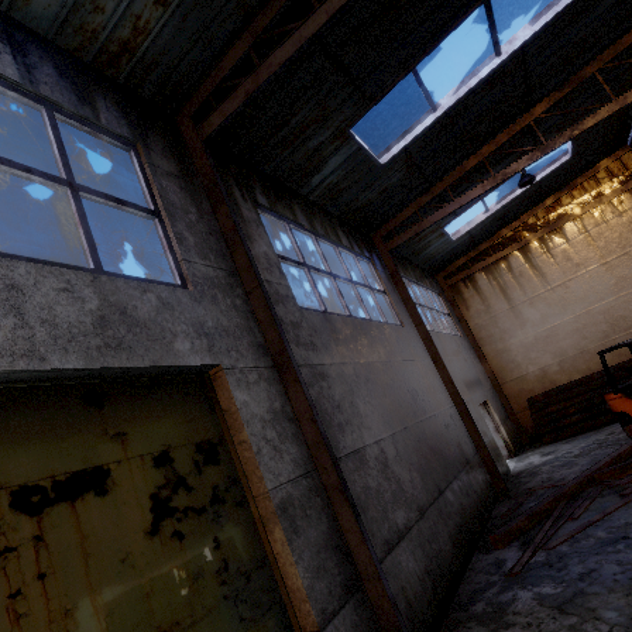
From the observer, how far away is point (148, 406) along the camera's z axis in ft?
12.7

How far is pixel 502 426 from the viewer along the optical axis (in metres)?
16.8

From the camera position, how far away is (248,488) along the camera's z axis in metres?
4.35

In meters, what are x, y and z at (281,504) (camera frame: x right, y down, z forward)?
(-0.36, 1.91, 4.40)

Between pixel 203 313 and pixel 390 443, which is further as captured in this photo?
pixel 390 443

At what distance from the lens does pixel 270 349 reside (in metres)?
5.67

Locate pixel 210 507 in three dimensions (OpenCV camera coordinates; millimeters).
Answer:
(-958, 1741, 3901)

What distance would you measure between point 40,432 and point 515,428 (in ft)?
63.0

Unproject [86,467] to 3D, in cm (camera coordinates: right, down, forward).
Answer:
(-169, 112, 311)

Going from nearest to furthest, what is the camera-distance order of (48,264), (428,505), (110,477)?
(110,477) < (48,264) < (428,505)

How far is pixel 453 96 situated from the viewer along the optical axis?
10.1 metres

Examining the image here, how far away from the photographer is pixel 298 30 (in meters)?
5.83

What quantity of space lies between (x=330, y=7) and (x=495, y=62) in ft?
18.1

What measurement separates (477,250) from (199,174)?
53.0 ft

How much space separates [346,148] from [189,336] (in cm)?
648

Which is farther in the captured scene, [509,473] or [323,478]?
[509,473]

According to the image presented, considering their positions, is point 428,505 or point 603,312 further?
point 603,312

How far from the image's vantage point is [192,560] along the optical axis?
346 cm

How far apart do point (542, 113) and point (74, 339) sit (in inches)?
493

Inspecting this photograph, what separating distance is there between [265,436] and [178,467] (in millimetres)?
1143

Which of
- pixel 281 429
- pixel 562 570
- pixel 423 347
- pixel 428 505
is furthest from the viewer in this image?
pixel 423 347

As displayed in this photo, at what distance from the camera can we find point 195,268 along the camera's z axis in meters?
5.19

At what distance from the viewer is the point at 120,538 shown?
3054mm
